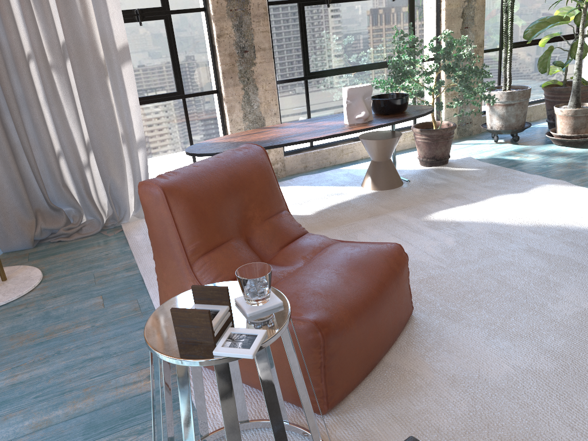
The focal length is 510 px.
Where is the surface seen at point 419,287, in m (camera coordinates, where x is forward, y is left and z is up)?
(2.47, -0.61, -0.32)

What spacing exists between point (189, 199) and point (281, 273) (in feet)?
1.51

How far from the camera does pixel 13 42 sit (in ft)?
10.6

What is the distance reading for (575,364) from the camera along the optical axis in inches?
72.3

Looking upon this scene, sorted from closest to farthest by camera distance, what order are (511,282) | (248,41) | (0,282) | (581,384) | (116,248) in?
(581,384), (511,282), (0,282), (116,248), (248,41)

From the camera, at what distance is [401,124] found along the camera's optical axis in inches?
197

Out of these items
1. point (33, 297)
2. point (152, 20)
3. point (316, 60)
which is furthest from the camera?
point (316, 60)

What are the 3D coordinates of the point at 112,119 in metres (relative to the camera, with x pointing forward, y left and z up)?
(3.54, 1.26, 0.70)

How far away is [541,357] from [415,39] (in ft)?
9.00

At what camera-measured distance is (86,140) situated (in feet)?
11.9

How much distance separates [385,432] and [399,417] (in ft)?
0.28

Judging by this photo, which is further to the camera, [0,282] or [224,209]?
[0,282]

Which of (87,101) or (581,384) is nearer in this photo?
(581,384)

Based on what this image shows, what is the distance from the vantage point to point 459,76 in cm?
393

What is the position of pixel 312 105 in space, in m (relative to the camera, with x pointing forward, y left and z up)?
(4.56, -0.16, 1.03)

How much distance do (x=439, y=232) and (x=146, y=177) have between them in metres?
2.17

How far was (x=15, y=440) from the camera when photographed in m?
1.78

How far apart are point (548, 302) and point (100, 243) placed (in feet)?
9.02

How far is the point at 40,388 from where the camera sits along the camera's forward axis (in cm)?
205

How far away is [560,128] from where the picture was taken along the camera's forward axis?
4.55m

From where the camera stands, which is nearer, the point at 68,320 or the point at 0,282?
the point at 68,320

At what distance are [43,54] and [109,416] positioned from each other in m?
2.50

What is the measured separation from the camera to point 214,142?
3.59 meters
